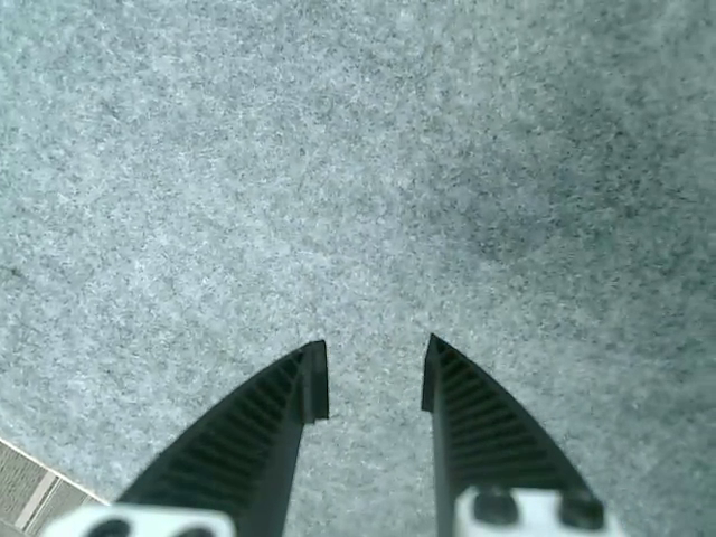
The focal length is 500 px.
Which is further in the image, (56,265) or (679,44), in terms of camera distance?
(56,265)

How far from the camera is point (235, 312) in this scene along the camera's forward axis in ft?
0.691

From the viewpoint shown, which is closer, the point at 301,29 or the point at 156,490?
the point at 156,490

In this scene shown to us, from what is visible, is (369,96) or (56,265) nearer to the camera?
(369,96)

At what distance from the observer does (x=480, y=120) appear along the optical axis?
7.34 inches

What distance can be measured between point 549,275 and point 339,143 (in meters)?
0.097

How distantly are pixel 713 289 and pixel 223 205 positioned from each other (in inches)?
7.68

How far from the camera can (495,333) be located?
20.7cm

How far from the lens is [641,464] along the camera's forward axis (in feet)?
0.716

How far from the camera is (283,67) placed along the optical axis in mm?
185

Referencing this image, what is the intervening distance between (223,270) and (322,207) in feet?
0.160

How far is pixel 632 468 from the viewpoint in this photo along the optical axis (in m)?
0.219

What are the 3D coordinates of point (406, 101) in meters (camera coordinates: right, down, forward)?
(0.019, -0.062, 0.186)

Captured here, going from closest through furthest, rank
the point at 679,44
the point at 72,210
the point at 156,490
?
1. the point at 156,490
2. the point at 679,44
3. the point at 72,210

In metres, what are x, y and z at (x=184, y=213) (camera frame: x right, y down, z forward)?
(-0.068, -0.022, 0.201)

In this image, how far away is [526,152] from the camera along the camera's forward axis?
189mm

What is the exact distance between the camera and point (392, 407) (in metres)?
0.218

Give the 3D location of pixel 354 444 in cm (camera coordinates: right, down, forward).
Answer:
(-0.1, 7.7, 22.4)

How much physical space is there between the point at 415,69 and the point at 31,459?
0.787 ft

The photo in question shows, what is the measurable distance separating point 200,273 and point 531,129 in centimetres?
14.1

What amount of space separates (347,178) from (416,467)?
13.0cm

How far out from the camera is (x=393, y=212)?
197 mm

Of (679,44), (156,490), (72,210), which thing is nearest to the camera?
(156,490)
